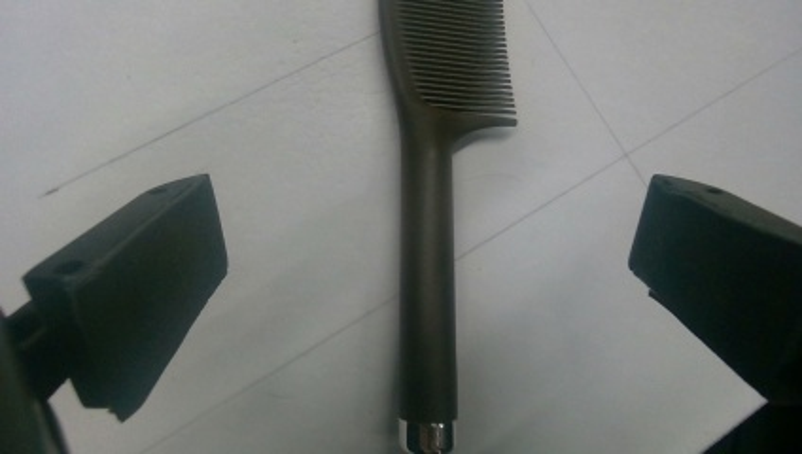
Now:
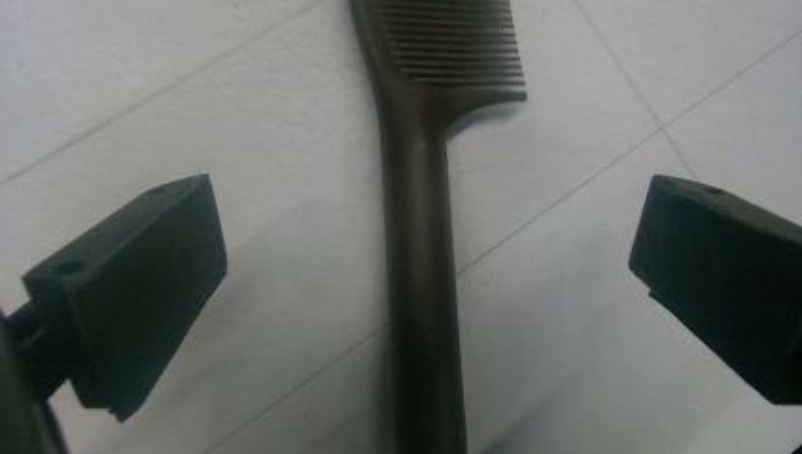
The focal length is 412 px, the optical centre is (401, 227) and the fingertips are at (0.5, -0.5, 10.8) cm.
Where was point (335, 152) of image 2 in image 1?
[364, 157]
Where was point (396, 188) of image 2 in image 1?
[410, 186]
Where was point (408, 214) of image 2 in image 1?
[419, 207]
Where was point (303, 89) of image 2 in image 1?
[342, 107]
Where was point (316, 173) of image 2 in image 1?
[348, 172]
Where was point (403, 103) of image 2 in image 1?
[420, 120]
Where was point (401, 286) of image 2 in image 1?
[410, 264]
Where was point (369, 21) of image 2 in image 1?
[397, 57]
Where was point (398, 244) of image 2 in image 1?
[409, 230]
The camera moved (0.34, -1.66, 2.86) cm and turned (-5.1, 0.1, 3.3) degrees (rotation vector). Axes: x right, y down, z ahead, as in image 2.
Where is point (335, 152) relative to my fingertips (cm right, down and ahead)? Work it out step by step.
Match in image 1: (364, 157)
Lens distortion: small
Corrected for the turn = (364, 157) rotated by (5.1, -0.1, -3.3) degrees = (357, 121)
Parallax in y = 121 - 152 = -31 px
Pixels from centre = 121 - 227 = -106 px
Depth = (focal length × move down - pixels from centre × move ahead) / parallax = (412 × (-1.66) - (-106) × 2.86) / (-31) = (-683.92 - (-303.16)) / (-31) = -380.76 / (-31) = 12.3 cm
Right of the camera = (x - centre x) × depth / focal length = (335 - 401) × 12.3 / 412 = -2.0 cm
Down from the camera = (y - centre y) × depth / focal length = (152 - 227) × 12.3 / 412 = -2.2 cm
Offset = (right, down, depth) - fingertips = (-2.0, -2.2, 12.3) - (0.5, -0.5, 10.8) = (-2.5, -1.7, 1.5) cm
Between the fingers? no
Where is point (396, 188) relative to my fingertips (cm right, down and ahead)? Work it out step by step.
Match in image 1: (410, 186)
Lens distortion: small
Corrected for the turn = (410, 186) rotated by (5.1, -0.1, -3.3) degrees = (406, 148)
Parallax in y = 148 - 188 = -40 px
Pixels from centre = 148 - 227 = -79 px
Depth = (focal length × move down - pixels from centre × move ahead) / parallax = (412 × (-1.66) - (-79) × 2.86) / (-40) = (-683.92 - (-225.94)) / (-40) = -457.98 / (-40) = 11.4 cm
Right of the camera = (x - centre x) × depth / focal length = (396 - 401) × 11.4 / 412 = -0.1 cm
Down from the camera = (y - centre y) × depth / focal length = (188 - 227) × 11.4 / 412 = -1.1 cm
Offset = (right, down, depth) - fingertips = (-0.1, -1.1, 11.4) - (0.5, -0.5, 10.8) = (-0.6, -0.6, 0.6) cm
Between the fingers? maybe
